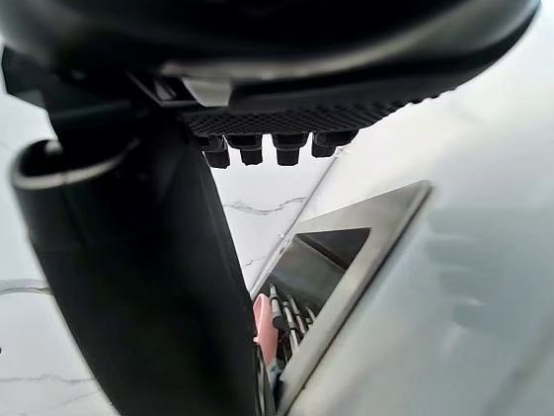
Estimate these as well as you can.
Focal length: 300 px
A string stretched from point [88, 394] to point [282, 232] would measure 47.4 centimeters.
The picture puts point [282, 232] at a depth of 58.0 centimeters.
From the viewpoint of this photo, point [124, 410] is 5.8 centimeters away.
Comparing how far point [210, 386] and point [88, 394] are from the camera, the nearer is point [210, 386].
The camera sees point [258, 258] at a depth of 57.6 centimeters.
